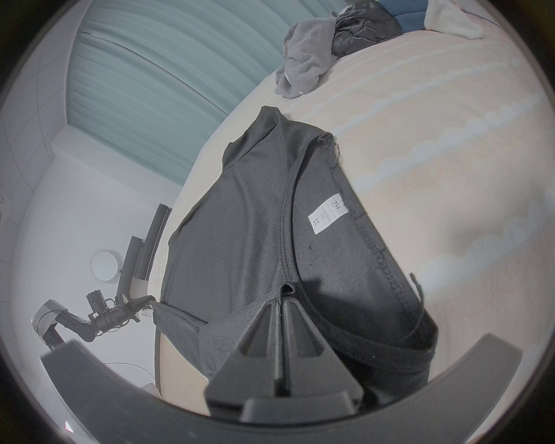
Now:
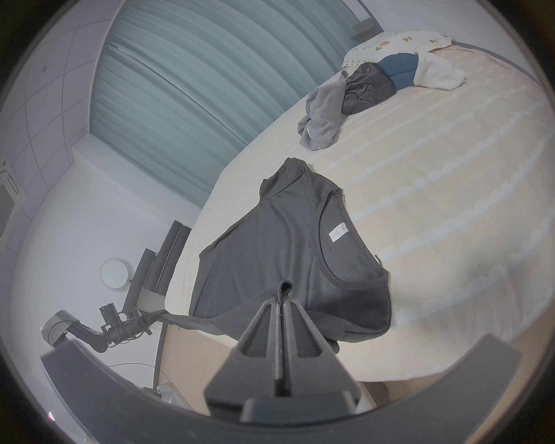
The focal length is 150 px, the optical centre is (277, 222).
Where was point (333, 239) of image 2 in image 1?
[316, 229]
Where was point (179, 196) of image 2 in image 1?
[163, 178]
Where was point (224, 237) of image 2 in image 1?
[188, 221]
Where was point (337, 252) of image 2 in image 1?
[323, 258]
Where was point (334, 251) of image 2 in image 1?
[317, 253]
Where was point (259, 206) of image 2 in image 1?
[222, 178]
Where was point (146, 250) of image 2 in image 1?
[133, 237]
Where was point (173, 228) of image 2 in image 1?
[159, 212]
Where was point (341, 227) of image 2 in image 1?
[333, 203]
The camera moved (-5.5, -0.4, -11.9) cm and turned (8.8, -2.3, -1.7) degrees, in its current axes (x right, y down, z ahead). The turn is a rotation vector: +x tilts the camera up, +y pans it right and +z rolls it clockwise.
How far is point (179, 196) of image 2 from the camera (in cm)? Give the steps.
In image 1: (163, 178)
Lens distortion: too large to triangulate
Estimated depth ≈ 235.2 cm
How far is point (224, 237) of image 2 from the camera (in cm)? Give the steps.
In image 1: (188, 221)
Lens distortion: too large to triangulate
Estimated depth ≈ 53.2 cm
